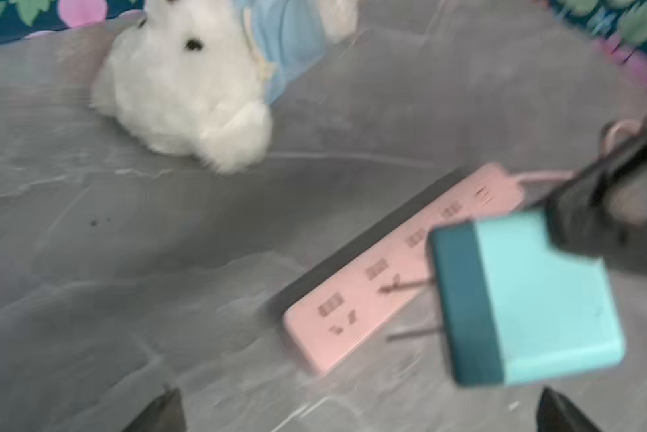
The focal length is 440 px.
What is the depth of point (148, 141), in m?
0.33
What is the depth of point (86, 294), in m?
0.29
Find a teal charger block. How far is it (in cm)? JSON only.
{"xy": [526, 299], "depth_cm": 11.9}
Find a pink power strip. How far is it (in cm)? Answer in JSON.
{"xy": [345, 310], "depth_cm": 30.0}
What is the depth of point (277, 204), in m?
0.37
